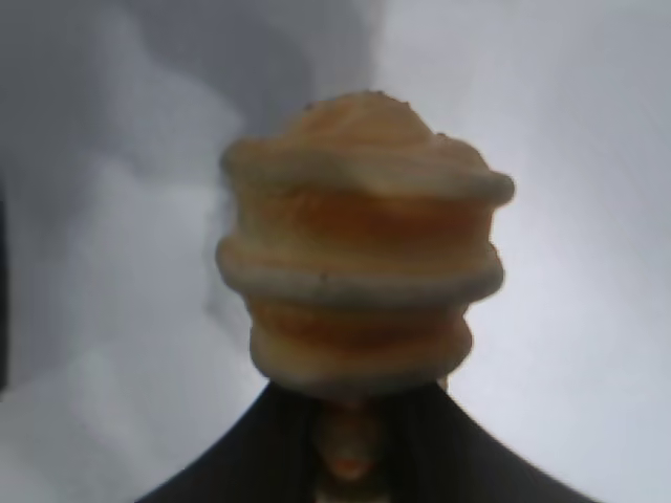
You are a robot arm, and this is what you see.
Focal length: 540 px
camera depth of the spot at (489, 17) ... 28 cm
measured depth of the spot at (528, 165) ... 28 cm
the spot at (141, 323) camera distance ... 30 cm
the spot at (622, 219) camera range ... 29 cm
the spot at (225, 49)–the spot at (141, 323) distance ... 16 cm
the spot at (225, 49) depth from viewpoint ... 28 cm
